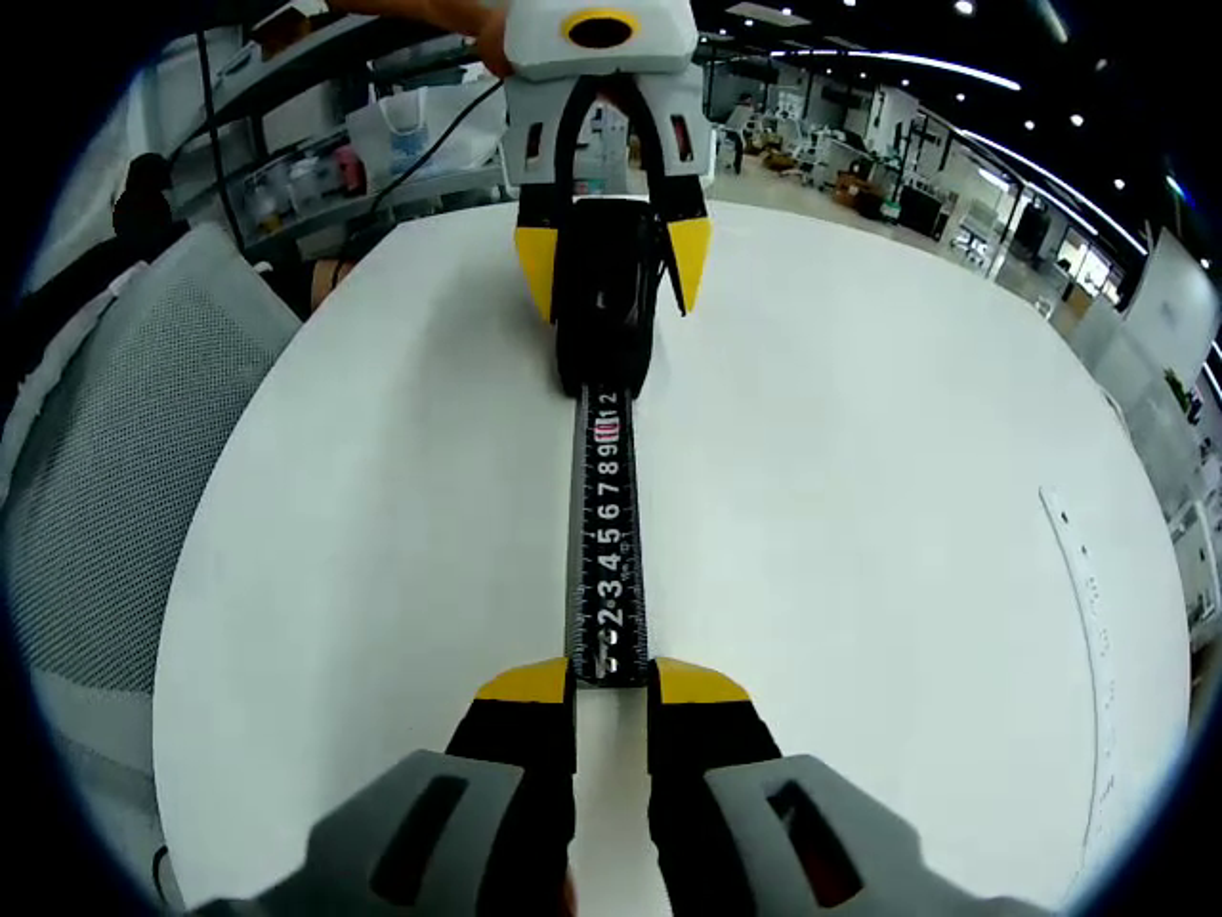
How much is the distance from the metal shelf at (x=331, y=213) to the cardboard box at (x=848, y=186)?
448.0 cm
